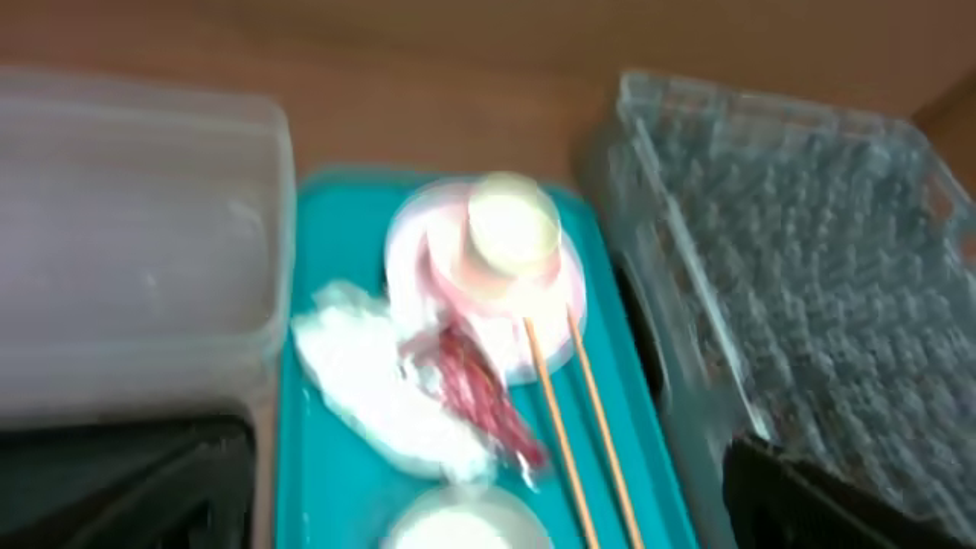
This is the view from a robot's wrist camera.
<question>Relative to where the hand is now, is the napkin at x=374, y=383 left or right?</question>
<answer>left</answer>
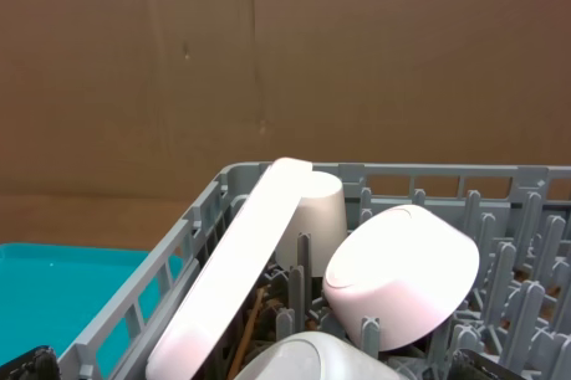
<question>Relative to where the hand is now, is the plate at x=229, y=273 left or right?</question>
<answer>left</answer>
